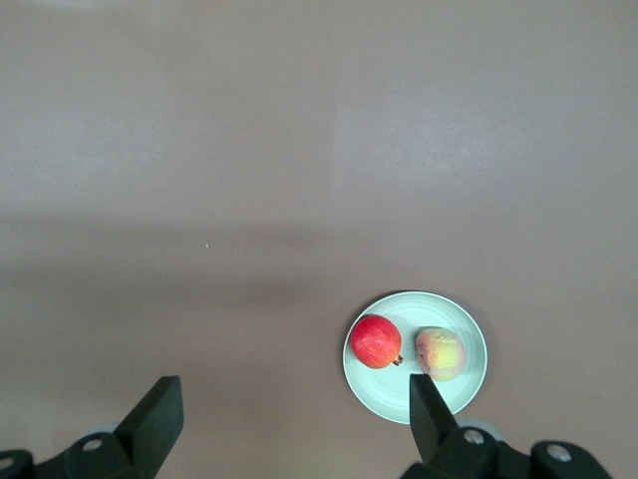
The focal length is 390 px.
Prompt: Give the 3D distance separating the point at (260, 380) and the point at (141, 366).
a: 3.4 in
b: 8.7 in
c: 5.4 in
Response: b: 8.7 in

Prompt: Could you estimate how far the point at (141, 366) is from the camera?
a: 27.1 in
b: 56.7 in
Response: a: 27.1 in

Prompt: Estimate the camera's range to the point at (334, 353).
a: 44.6 in
b: 25.5 in
c: 77.9 in
d: 136.2 in
Response: b: 25.5 in

